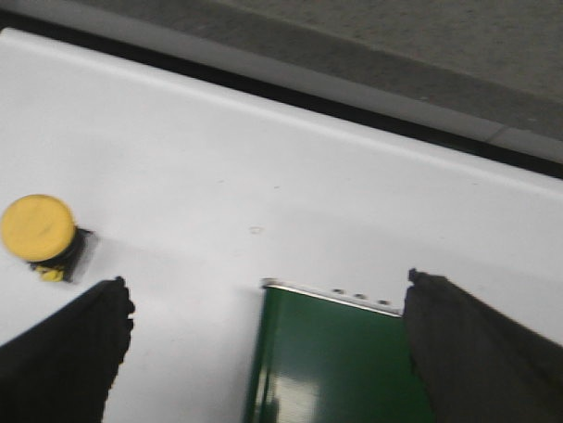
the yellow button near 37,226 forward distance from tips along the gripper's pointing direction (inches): 5.2
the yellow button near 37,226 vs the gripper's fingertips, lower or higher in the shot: higher
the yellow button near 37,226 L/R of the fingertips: left
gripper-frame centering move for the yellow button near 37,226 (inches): 4.8 left / 1.0 down
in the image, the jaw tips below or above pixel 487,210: below
